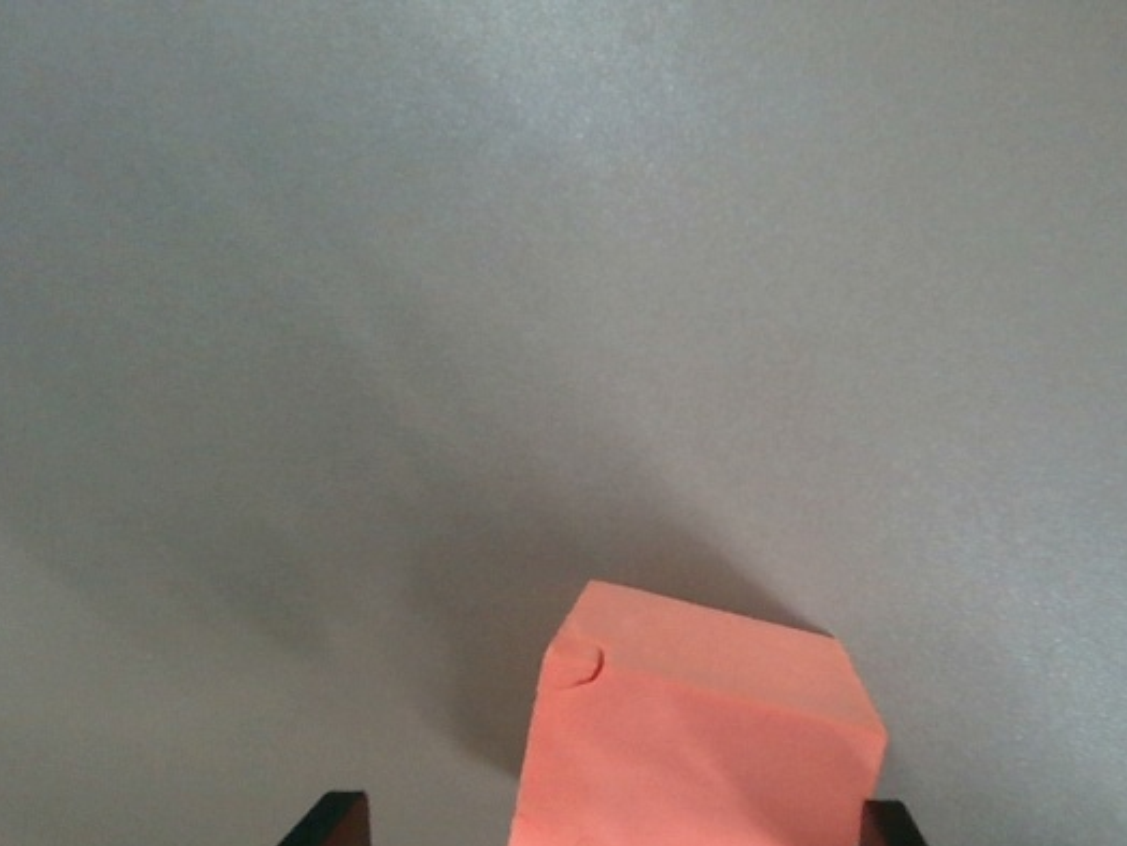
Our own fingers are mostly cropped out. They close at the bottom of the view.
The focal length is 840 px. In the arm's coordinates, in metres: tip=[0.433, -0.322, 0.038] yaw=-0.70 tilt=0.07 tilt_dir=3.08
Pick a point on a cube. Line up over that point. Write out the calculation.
Cube: at (695, 827)
Going straight down, the gripper lands at: (616, 841)
Error right in the image ≈ 0.016 m
Error up in the image ≈ 0.009 m
Image right, in the arm's axes = (cos(yaw), sin(yaw)) = (cos(-0.70), sin(-0.70)) = (0.765, -0.644)
Image up, in the arm's axes = (-sin(yaw), cos(yaw)) = (0.644, 0.765)
Move = error right * image right + error up * image up = 0.016 * (0.765, -0.644) + 0.009 * (0.644, 0.765) = (0.018, -0.003) m
Goal = tip + move = (0.433, -0.322) + (0.018, -0.003) = (0.451, -0.325) m
Length of the move = sqrt(0.018^2 + (-0.003)^2) = 0.018 m
Lined up before moving (within 0.02 m)? 0.018 < 0.02, so yes
